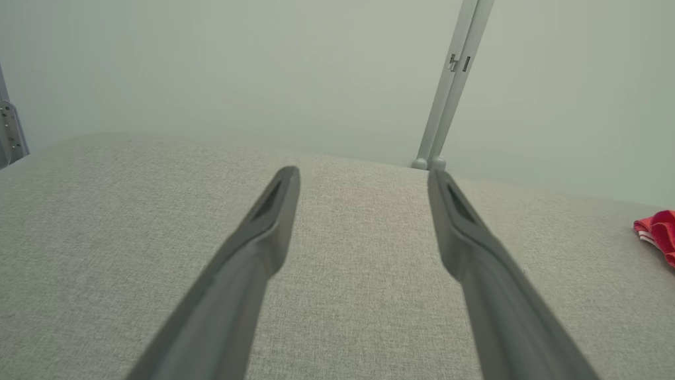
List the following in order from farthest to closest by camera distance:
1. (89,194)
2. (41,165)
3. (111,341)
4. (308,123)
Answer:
1. (308,123)
2. (41,165)
3. (89,194)
4. (111,341)

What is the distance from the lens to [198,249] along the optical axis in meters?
0.273

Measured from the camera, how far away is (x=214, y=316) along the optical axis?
62mm

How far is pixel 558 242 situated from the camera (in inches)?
13.98

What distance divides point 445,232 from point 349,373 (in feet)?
0.545

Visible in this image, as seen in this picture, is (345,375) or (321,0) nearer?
(345,375)

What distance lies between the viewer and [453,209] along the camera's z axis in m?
0.085

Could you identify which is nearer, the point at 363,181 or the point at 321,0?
the point at 363,181

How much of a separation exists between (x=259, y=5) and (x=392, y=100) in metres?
0.333

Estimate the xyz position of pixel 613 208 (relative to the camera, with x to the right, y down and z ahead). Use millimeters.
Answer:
(422, 29, 469)

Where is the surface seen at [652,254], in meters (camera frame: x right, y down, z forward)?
(0.380, 0.080, 0.366)

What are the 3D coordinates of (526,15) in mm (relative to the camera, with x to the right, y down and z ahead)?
(390, -360, 613)

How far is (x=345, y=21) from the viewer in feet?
2.011

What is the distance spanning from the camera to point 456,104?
0.714 m

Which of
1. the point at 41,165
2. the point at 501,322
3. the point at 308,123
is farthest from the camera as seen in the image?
the point at 308,123

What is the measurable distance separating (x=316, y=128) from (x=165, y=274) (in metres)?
0.530

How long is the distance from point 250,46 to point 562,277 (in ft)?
2.096

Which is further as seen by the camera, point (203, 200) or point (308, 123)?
point (308, 123)

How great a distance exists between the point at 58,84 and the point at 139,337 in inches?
28.80

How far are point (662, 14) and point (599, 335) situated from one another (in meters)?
0.783

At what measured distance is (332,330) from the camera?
0.233 meters

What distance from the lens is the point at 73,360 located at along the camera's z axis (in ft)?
0.644

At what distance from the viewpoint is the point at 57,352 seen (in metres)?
0.198
